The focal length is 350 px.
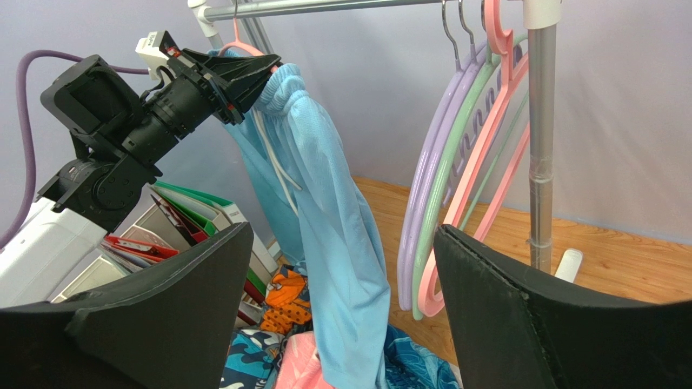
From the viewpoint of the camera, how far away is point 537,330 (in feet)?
0.227

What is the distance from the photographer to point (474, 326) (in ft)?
0.339

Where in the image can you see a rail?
(325, 6)

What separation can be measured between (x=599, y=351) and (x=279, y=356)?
584 millimetres

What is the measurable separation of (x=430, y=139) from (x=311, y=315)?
1.411ft

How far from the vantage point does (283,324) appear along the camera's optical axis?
2.051 ft

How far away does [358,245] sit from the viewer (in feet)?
1.440

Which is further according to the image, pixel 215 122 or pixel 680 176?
pixel 215 122

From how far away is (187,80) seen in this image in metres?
0.402

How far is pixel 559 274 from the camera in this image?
62.3 centimetres

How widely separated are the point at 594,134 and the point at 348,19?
49.0cm

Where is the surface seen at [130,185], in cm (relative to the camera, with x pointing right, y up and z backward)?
(-22.7, 0.9, -37.1)

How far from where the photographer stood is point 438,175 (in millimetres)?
285

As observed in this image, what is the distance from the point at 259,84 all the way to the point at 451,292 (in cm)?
37.8

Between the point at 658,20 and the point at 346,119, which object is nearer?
the point at 658,20

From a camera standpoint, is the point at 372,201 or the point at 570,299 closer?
the point at 570,299

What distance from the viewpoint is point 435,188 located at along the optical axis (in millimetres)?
282

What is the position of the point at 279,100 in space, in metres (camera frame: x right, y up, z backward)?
(-0.078, 0.117, -0.438)
